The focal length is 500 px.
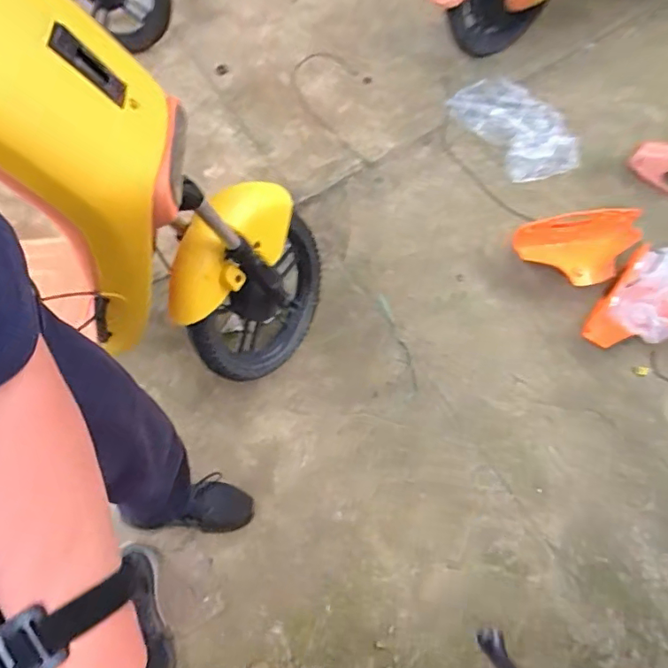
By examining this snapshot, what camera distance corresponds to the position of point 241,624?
3.435 feet

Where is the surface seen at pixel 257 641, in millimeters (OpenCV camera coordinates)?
(-157, 633, 1035)

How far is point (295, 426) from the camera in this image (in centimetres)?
119.9

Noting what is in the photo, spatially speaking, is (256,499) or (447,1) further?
(447,1)

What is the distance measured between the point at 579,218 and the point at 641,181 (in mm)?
291

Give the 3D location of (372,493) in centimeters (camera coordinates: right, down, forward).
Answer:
(8.6, 35.9, 113.2)

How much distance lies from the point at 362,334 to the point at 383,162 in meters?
0.568

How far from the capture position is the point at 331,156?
59.03 inches

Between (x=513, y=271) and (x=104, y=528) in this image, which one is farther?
(x=513, y=271)

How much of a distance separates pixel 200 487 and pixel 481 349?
2.403 feet

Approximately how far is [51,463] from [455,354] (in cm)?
105.7

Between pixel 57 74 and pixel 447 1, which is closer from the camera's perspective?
pixel 57 74

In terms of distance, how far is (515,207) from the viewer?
139.7cm

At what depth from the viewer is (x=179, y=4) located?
1898 mm

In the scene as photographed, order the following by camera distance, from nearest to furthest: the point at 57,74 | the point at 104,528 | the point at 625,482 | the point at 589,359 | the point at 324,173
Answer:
the point at 104,528, the point at 57,74, the point at 625,482, the point at 589,359, the point at 324,173

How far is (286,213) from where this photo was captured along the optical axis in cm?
103.7

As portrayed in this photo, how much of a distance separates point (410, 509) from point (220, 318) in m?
0.648

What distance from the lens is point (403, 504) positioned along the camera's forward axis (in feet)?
3.658

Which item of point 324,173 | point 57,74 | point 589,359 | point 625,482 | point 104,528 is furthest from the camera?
point 324,173

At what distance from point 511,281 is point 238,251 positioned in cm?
72.6

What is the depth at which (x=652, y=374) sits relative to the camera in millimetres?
1191

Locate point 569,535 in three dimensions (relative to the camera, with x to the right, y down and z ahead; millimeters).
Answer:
(505, 433, 1076)

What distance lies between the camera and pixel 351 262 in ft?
4.490
